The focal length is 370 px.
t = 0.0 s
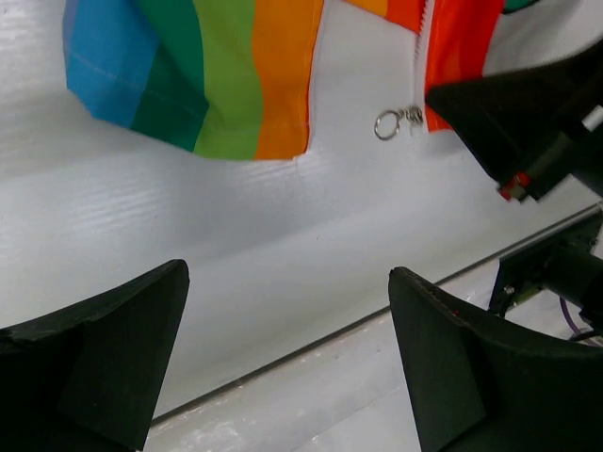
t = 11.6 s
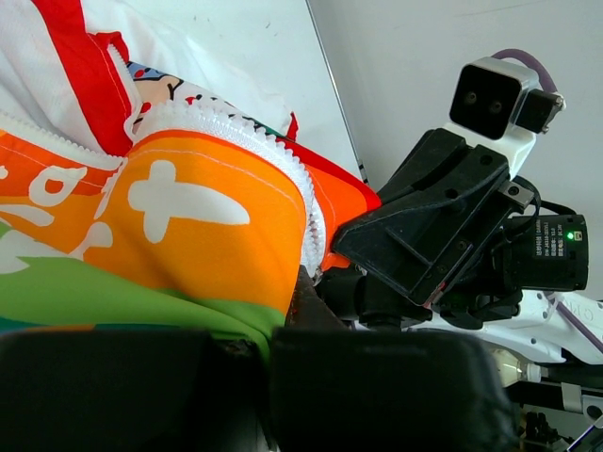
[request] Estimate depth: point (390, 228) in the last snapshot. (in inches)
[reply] ~7.6 inches
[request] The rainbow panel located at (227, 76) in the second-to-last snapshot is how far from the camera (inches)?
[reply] ~6.7 inches
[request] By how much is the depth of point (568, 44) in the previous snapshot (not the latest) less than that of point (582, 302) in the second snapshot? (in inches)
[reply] 3.0 inches
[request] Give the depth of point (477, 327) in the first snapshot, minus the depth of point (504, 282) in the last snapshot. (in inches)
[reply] -8.1 inches
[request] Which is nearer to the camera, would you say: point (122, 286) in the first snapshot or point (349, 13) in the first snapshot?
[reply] point (122, 286) in the first snapshot
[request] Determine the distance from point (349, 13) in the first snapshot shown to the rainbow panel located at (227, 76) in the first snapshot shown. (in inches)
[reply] ~3.5 inches
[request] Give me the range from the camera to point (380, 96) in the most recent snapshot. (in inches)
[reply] ~26.5 inches
